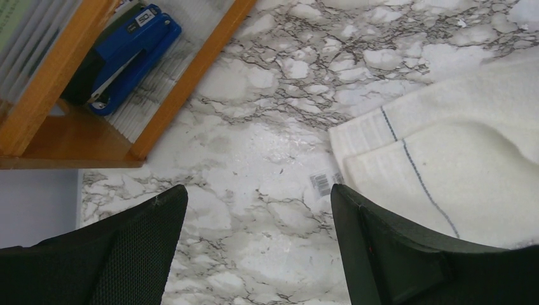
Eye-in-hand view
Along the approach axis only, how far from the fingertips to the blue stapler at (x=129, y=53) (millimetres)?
That'd be 207 mm.
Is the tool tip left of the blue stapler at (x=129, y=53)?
No.
